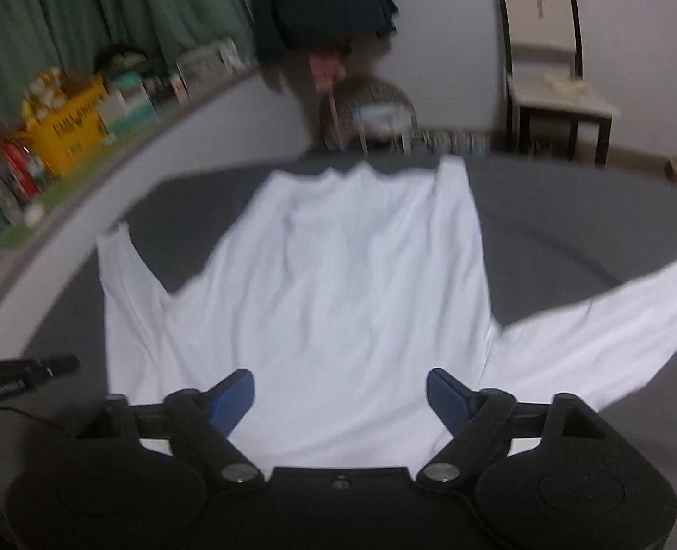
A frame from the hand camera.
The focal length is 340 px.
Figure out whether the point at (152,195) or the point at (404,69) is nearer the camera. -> The point at (152,195)
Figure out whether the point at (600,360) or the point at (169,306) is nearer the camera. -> The point at (600,360)
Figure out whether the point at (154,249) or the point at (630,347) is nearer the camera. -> The point at (630,347)
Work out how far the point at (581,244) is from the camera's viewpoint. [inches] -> 14.9 inches
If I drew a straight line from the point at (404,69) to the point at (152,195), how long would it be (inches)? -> 56.0 inches
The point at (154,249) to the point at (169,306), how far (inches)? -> 7.8 inches
